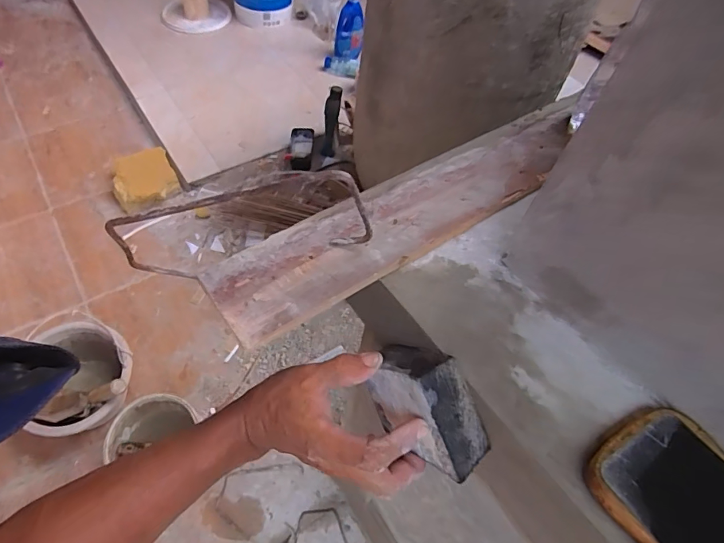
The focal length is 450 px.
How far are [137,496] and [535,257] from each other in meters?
0.330

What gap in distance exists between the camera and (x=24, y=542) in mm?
280

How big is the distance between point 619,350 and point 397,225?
170 mm

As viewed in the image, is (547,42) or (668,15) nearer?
(668,15)

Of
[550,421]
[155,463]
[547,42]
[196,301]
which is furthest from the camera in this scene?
[196,301]

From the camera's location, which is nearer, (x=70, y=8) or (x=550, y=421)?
(x=550, y=421)

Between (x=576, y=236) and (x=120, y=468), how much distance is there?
36.4cm

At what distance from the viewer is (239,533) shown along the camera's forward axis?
0.890 metres

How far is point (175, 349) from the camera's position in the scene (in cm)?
114.5

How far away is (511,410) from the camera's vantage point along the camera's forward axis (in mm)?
287

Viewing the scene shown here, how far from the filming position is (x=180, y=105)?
1.491 m

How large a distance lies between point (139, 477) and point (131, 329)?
3.076 feet

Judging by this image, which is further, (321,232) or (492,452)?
(321,232)

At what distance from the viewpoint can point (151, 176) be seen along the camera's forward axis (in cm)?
130.8

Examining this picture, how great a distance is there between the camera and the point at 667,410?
0.284 metres

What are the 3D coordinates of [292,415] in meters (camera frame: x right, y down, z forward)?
(-0.051, 0.104, 0.314)

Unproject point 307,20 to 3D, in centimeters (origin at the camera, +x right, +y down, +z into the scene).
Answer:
(-23.5, -104.4, 187.6)

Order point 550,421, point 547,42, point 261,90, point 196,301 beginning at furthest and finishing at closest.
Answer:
point 261,90
point 196,301
point 547,42
point 550,421

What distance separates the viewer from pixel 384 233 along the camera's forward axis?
34.8 centimetres

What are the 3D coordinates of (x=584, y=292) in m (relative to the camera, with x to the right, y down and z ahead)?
(0.142, 0.014, 0.302)

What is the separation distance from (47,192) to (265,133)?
70.9 centimetres

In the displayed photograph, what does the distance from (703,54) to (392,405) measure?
259 millimetres

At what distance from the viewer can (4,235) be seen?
1.206 meters
